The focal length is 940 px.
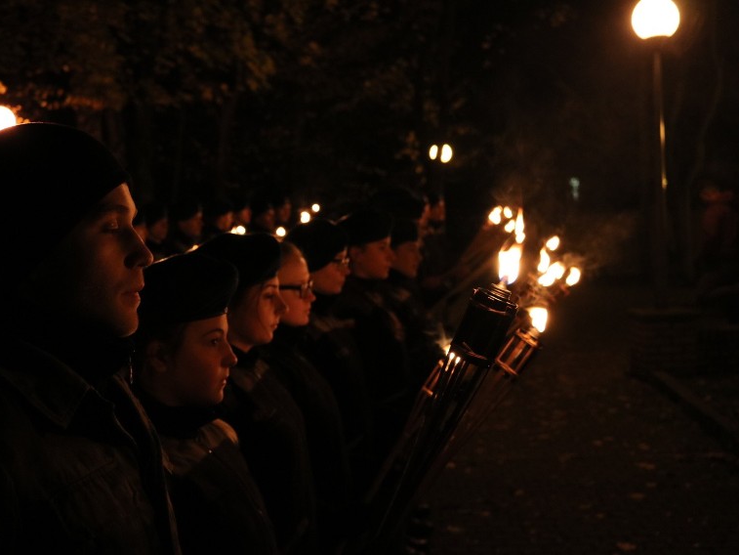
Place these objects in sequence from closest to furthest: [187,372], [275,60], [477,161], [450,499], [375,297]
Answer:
[187,372], [375,297], [450,499], [275,60], [477,161]

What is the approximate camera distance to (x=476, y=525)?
6.79 m

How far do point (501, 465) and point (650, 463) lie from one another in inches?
49.5

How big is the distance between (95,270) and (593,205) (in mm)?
27414

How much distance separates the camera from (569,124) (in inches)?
1097

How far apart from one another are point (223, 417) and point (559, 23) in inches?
976

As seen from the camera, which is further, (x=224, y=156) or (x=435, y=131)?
(x=224, y=156)

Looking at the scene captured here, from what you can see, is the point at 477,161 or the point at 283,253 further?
the point at 477,161

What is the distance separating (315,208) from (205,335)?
15.7m

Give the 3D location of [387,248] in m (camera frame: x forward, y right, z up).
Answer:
(6.27, 0.12, 0.19)

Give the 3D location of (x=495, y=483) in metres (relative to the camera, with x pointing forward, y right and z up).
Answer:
(7.71, 1.03, -1.68)

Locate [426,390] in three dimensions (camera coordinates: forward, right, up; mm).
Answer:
(3777, 227, -451)

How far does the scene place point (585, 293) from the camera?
23.4 metres

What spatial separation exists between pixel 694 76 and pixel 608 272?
5.94 meters

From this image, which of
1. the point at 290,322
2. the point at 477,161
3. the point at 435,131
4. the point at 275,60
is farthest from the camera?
the point at 477,161

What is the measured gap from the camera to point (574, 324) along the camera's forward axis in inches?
671

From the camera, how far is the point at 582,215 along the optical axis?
2823 centimetres

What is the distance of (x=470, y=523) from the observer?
6.84 metres

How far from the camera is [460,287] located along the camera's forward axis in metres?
7.12

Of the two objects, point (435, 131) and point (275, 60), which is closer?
point (435, 131)

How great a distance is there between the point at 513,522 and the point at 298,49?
19.3 m

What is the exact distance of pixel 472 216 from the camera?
3091cm

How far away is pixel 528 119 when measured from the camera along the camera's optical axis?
28596mm
